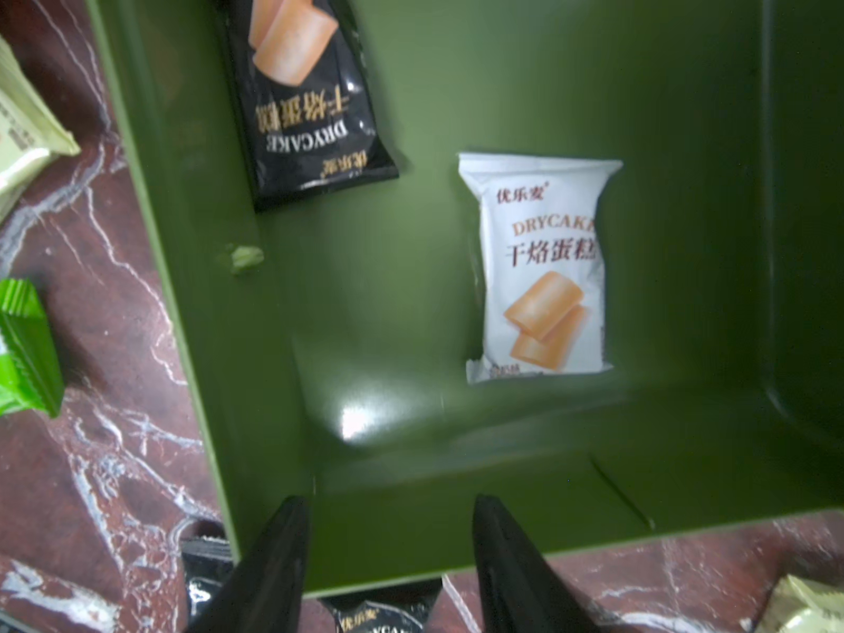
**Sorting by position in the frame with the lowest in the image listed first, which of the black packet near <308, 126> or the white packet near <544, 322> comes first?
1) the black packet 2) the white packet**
2)

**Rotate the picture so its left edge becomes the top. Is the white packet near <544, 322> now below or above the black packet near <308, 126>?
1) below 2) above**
1)

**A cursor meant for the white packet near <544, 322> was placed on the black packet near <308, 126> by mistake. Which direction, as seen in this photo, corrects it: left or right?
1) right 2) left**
1)

